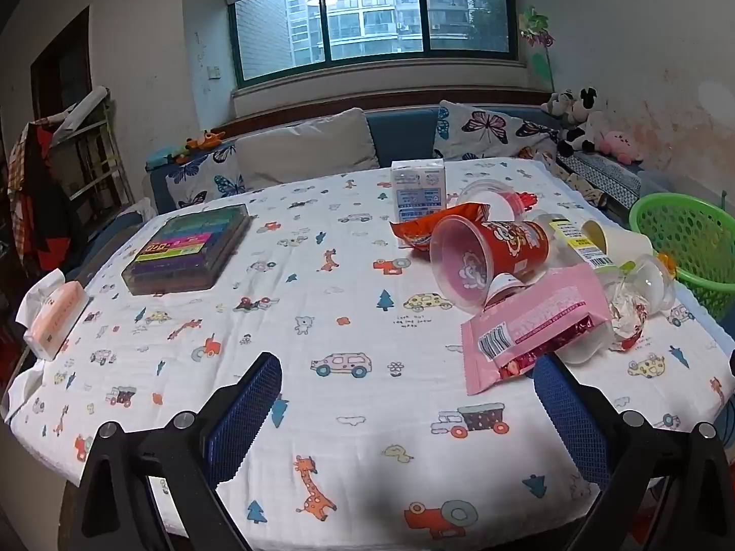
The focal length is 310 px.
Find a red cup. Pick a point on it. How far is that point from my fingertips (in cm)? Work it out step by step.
Where the fingertips would meet: pixel (403, 348), depth ≈ 13.1 cm
Red cup: pixel (469, 252), depth ≈ 32.6 cm
Ahead = object depth - fingertip depth = 32.6 - 13.1 = 19.5 cm
Right of the fingertips ≈ 6.9 cm
Down from the fingertips ≈ -5.0 cm
Distance = sqrt(ahead^2 + right^2 + down^2) = sqrt(19.5^2 + 6.9^2 + (-5.0)^2) = 21.3 cm
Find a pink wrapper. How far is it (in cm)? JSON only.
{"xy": [502, 342], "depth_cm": 22.2}
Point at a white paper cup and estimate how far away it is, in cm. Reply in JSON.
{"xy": [623, 245], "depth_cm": 28.4}
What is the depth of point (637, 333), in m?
0.213
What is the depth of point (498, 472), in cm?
17.0
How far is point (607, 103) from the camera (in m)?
1.136
